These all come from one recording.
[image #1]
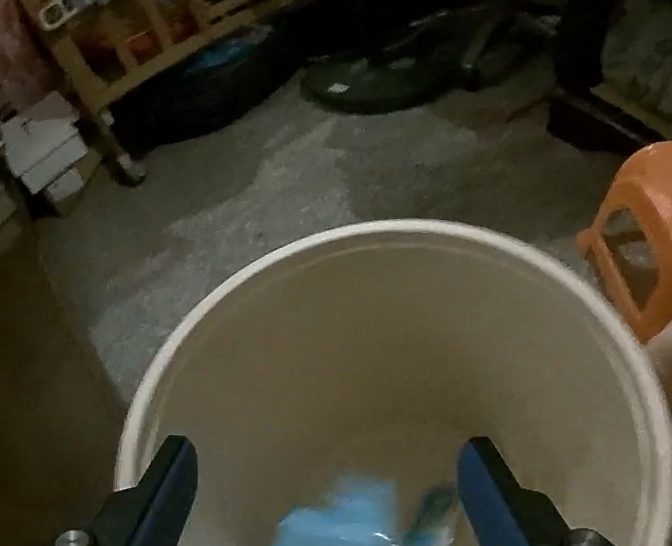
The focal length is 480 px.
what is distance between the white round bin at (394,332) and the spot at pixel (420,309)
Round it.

1 inch

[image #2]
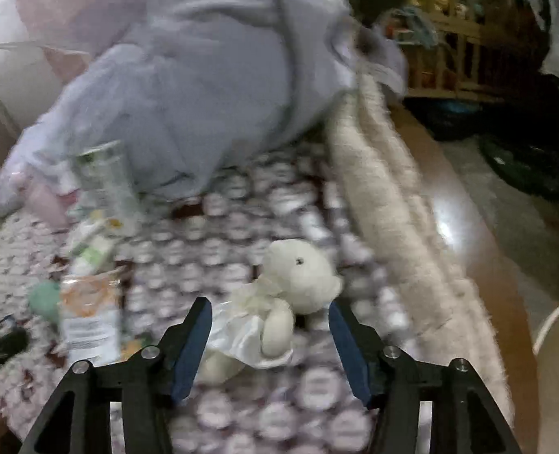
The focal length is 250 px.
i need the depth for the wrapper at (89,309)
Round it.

8 inches

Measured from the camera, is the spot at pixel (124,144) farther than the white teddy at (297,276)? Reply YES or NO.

YES

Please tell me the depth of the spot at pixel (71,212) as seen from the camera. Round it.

13 inches

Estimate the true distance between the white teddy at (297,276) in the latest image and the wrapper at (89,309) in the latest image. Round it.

9 inches

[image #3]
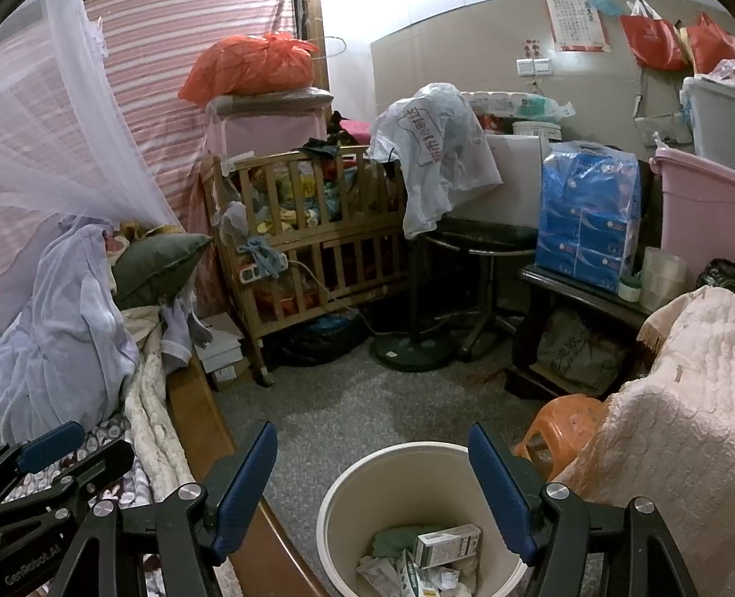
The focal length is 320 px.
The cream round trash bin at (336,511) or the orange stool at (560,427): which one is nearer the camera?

the cream round trash bin

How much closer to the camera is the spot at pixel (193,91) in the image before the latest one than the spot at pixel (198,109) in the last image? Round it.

44 inches

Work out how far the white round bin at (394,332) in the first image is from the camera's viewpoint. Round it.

13 inches

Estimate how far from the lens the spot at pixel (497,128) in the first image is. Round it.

35 inches

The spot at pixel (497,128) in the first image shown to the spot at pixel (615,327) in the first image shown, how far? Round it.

30 inches

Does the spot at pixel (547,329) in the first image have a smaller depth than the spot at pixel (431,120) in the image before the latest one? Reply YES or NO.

YES

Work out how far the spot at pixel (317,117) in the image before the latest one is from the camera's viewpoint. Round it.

8 inches

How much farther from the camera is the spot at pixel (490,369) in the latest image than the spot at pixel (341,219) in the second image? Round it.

38 inches

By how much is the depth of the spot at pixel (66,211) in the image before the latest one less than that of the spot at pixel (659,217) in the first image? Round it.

3 inches

